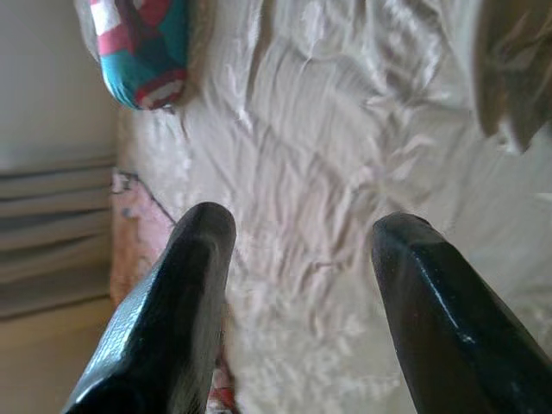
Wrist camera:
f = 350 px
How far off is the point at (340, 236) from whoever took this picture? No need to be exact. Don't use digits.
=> fifty centimetres
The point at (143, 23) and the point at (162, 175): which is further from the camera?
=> the point at (162, 175)
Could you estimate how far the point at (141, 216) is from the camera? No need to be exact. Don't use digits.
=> one hundred seventeen centimetres
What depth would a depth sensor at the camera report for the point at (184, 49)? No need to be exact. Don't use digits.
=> seventy-nine centimetres
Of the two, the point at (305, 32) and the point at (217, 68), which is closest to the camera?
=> the point at (305, 32)
